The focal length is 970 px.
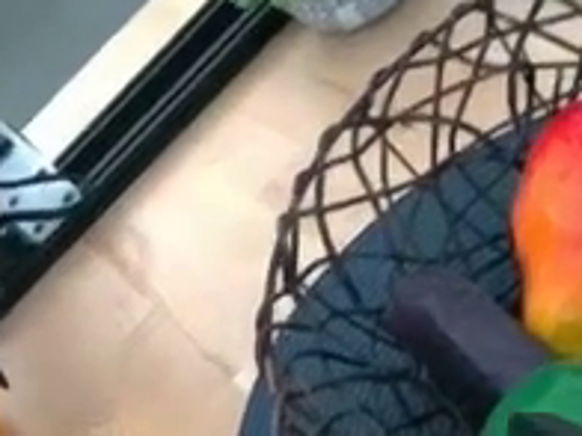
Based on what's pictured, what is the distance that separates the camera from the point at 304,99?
26.08 inches

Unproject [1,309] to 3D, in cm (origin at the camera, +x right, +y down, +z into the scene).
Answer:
(-21.0, 6.6, 67.3)

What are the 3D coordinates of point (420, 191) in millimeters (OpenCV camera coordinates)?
(65, -13, 545)

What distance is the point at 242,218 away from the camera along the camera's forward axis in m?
0.618

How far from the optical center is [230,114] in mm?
693

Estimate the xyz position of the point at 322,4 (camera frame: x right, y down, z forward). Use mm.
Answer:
(15, -135, 642)

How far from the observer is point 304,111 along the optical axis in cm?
65.4

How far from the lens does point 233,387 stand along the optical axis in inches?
20.99

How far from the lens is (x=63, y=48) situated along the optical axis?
2793 millimetres

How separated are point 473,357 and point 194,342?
0.212m

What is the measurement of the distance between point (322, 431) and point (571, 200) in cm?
13.5

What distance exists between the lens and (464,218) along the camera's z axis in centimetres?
49.0

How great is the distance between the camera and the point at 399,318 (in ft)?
1.396

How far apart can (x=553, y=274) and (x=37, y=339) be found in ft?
1.198

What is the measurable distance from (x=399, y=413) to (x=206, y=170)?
28.6cm

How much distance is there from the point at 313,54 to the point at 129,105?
14.4 cm

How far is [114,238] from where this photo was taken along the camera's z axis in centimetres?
67.2
